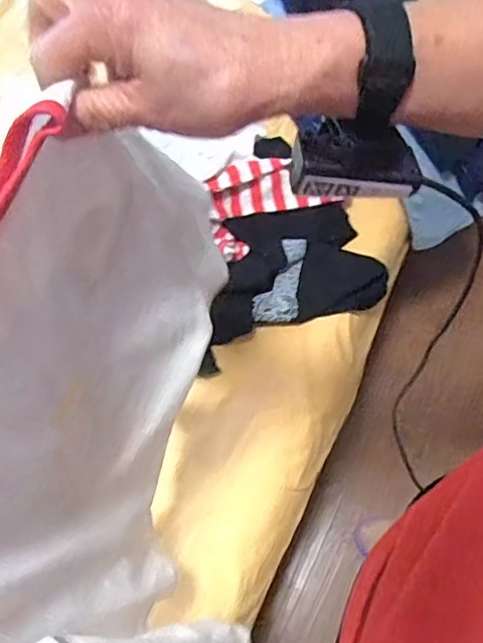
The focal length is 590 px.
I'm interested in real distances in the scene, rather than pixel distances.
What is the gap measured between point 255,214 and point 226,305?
0.558ft

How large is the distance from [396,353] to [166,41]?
1.117 metres

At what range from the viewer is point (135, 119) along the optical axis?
28.2 centimetres

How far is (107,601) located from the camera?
0.476 m

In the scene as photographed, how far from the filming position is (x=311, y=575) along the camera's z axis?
45.98 inches

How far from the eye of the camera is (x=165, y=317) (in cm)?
44.7

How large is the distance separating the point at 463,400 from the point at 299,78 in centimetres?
113.2

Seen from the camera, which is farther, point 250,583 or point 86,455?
point 250,583

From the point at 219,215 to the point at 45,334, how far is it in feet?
2.045

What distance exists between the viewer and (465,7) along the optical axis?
0.268 meters

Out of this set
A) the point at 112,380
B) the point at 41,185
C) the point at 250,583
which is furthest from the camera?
the point at 250,583

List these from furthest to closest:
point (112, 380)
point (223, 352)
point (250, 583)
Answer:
point (223, 352) → point (250, 583) → point (112, 380)

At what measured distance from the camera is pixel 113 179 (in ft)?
1.117

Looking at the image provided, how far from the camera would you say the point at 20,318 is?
31.0cm

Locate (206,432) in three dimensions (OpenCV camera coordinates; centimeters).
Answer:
(-4.7, 15.5, 82.6)

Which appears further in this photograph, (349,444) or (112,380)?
(349,444)

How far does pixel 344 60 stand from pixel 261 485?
0.653 metres

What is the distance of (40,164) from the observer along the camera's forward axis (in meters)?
0.290

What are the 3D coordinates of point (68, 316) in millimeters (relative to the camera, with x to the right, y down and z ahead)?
(-102, -3, 356)

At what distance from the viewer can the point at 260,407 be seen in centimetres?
84.8

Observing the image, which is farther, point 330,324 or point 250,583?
point 330,324

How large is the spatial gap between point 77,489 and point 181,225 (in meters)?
0.212

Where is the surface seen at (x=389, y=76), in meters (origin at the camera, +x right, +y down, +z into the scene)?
(0.071, -0.116, 0.274)
